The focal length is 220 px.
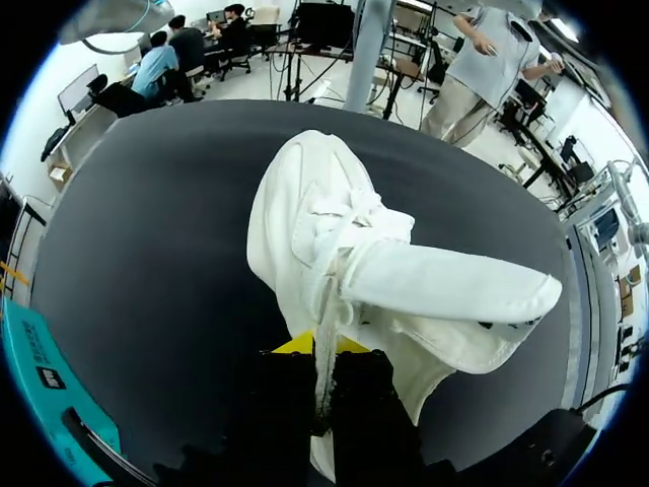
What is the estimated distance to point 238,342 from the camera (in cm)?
19.7

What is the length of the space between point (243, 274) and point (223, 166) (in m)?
0.18

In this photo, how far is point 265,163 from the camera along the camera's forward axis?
0.985ft

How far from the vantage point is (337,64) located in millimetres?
2352

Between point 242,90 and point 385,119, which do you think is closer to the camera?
point 385,119

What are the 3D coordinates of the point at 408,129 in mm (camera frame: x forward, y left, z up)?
(386, -185, 258)

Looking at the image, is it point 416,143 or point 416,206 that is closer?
point 416,206

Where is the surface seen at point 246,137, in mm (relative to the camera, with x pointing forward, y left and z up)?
(328, 134, 198)

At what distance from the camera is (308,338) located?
0.10m

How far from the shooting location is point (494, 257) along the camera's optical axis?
0.888 feet

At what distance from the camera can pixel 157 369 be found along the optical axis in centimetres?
16.7

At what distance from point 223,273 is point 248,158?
187 mm

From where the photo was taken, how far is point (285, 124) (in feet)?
1.15

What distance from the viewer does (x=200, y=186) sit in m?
0.28

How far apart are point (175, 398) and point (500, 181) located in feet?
2.37

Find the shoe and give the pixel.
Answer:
(340,254)

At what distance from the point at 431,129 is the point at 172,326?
1460 mm

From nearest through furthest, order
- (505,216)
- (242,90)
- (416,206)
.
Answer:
(416,206)
(505,216)
(242,90)
